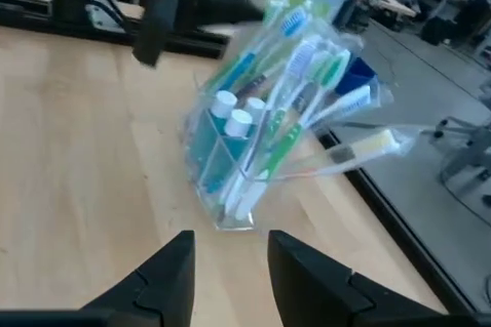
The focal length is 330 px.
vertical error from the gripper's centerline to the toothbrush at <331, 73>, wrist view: Up: 47 millimetres
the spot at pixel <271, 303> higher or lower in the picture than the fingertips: Lower
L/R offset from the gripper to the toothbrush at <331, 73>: Right: 98 millimetres
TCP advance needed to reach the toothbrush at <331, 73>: 192 millimetres
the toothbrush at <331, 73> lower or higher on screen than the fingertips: Higher
